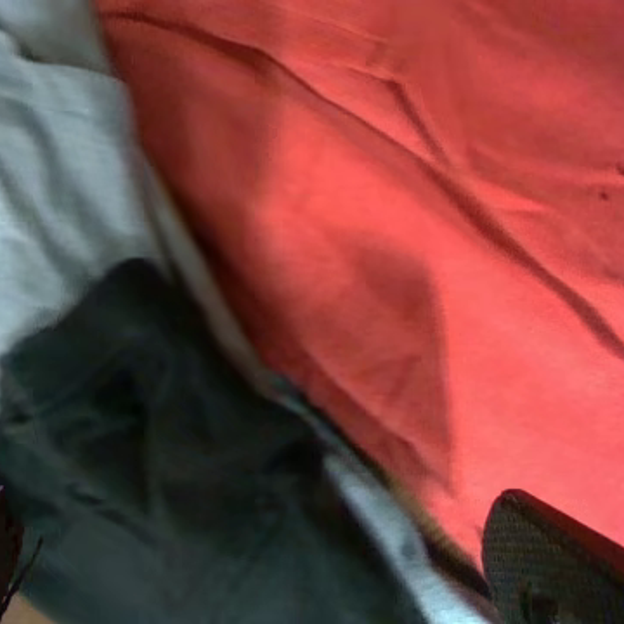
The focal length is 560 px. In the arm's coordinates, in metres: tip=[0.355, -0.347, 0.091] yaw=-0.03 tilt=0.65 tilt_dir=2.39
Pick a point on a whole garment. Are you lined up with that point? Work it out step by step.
Whole garment: at (487, 181)
Where the gripper would land, going straight down: (387, 425)
Offset right in the picture ≈ 0.026 m
Offset up in the picture ≈ 0.069 m
Picture right, in the arm's axes = (cos(yaw), sin(yaw)) = (cos(-0.03), sin(-0.03)) = (1.000, -0.030)
Picture up, in the arm's axes = (-sin(yaw), cos(yaw)) = (0.030, 1.000)
Move = offset right × picture right + offset up × picture up = 0.026 × (1.000, -0.030) + 0.069 × (0.030, 1.000) = (0.028, 0.068) m
Target = tip + move = (0.355, -0.347) + (0.028, 0.068) = (0.383, -0.279) m
Distance to move = √(0.028² + 0.068²) = 0.074 m
Lined up (within 0.02 m)? 0.074 ≥ 0.02, so no
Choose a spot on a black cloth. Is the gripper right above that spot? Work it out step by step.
Black cloth: at (156, 467)
Where the gripper would land, going straight down: (387, 425)
Offset right in the picture ≈ -0.064 m
Offset up in the picture ≈ -0.016 m
Picture right, in the arm's axes = (cos(yaw), sin(yaw)) = (cos(-0.03), sin(-0.03)) = (1.000, -0.030)
Picture up, in the arm's axes = (-sin(yaw), cos(yaw)) = (0.030, 1.000)
Move = offset right × picture right + offset up × picture up = -0.064 × (1.000, -0.030) + (-0.016) × (0.030, 1.000) = (-0.064, -0.014) m
Target = tip + move = (0.355, -0.347) + (-0.064, -0.014) = (0.291, -0.361) m
Distance to move = √((-0.064)² + (-0.014)²) = 0.066 m
Lined up (within 0.02 m)? 0.066 ≥ 0.02, so no
